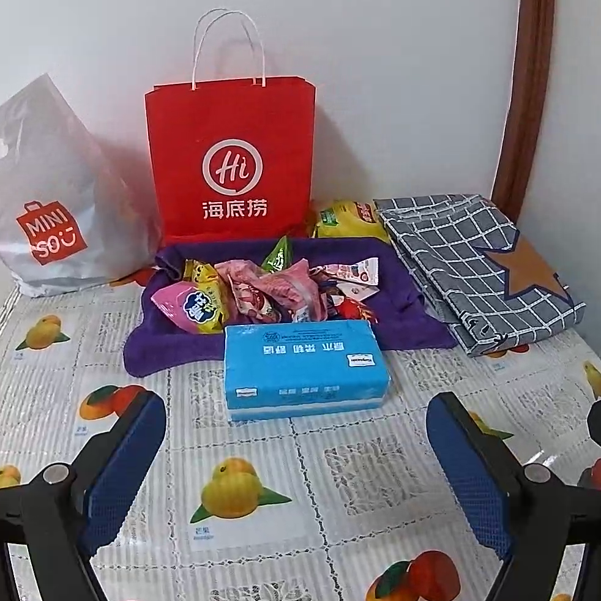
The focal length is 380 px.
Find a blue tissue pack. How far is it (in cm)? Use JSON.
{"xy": [284, 368], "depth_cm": 33.9}
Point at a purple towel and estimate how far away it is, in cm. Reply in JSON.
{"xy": [155, 346], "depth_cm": 39.1}
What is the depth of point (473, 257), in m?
0.569
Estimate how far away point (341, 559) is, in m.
0.247
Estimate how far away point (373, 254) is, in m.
0.574
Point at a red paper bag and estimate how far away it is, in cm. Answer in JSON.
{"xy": [229, 144], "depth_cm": 47.5}
